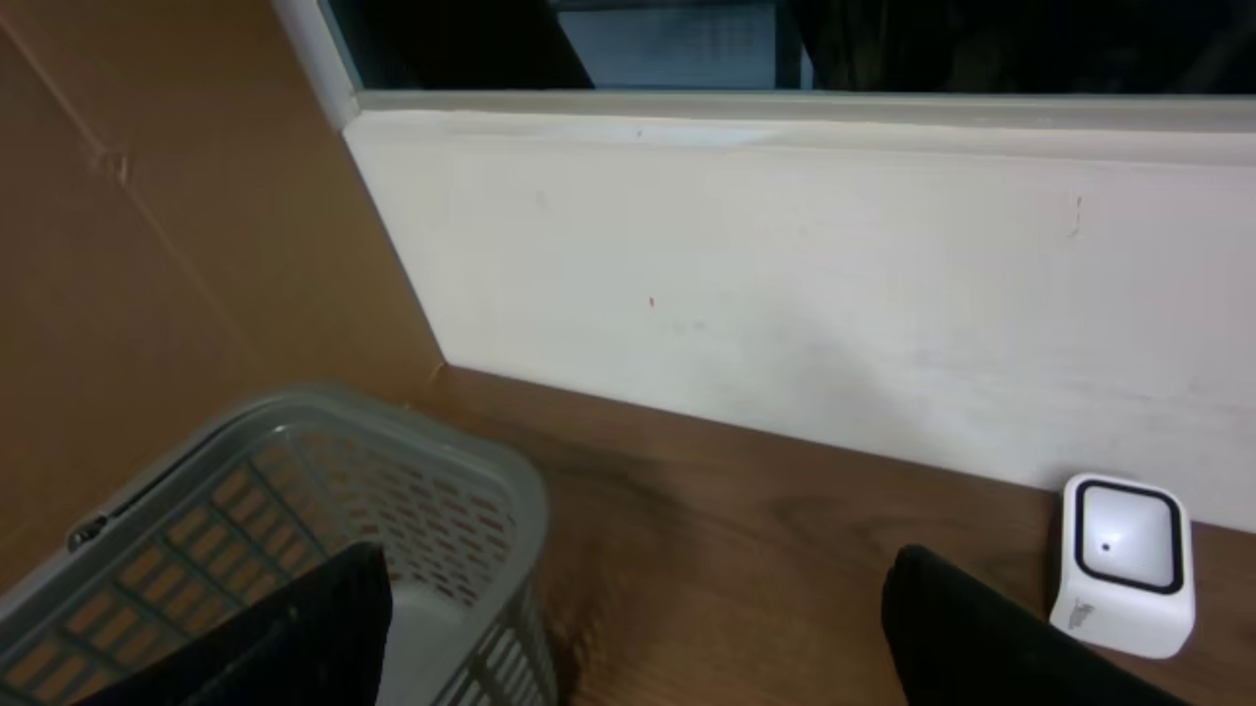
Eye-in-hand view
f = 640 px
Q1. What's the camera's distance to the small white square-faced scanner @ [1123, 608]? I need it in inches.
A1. 19.5 in

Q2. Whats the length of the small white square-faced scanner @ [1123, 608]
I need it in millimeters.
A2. 138 mm

